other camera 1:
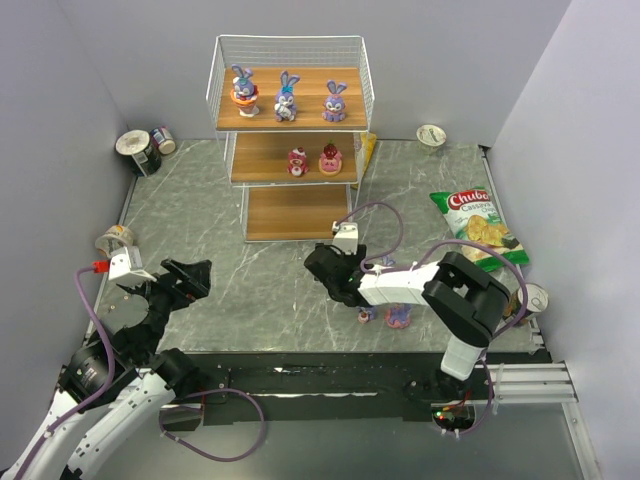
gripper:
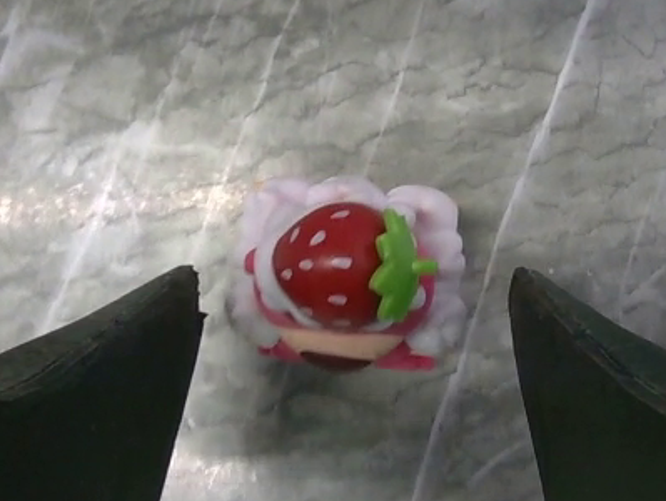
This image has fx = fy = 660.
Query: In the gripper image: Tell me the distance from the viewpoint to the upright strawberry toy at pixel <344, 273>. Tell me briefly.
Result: 10.3 cm.
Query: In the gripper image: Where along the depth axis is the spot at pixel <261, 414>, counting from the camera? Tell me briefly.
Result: Approximately 17.5 cm.
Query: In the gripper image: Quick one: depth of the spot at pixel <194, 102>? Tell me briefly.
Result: Close to 17.7 cm.
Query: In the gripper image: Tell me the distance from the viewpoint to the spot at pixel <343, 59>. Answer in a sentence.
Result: The spot at pixel <343, 59> sits about 17.4 cm away.
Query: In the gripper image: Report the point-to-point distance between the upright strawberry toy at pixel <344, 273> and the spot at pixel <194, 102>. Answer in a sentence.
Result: My estimate is 9.4 cm.
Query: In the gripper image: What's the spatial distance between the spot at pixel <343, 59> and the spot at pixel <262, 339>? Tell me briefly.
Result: About 8.0 cm apart.
